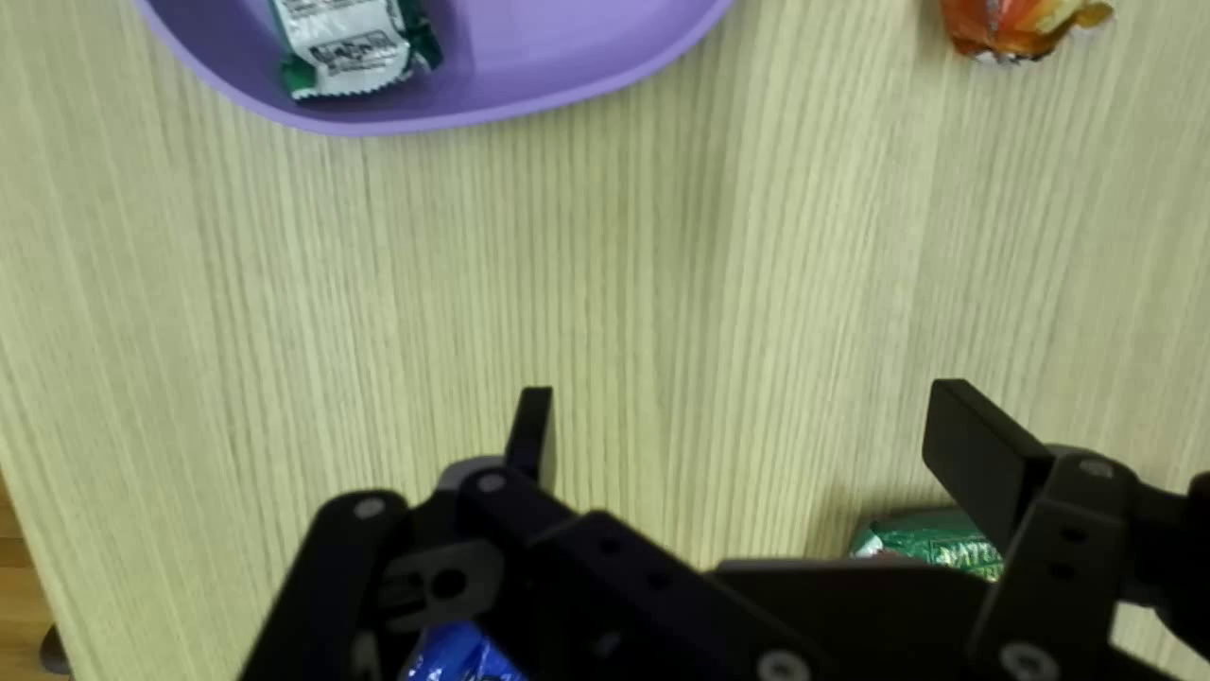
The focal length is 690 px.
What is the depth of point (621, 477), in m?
0.280
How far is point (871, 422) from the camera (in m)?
0.272
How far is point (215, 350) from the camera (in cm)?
25.8
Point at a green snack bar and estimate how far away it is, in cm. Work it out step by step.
Position in the image: (359, 41)
Opposite edges: (288, 49), (435, 36)
Span in the image = √((435 − 288)² + (49 − 36)²) = 148 px
Physical span ≈ 4.2 cm
Depth = focal length × physical span ÷ span in the image = 690 × 4.2 ÷ 148 = 19.6 cm
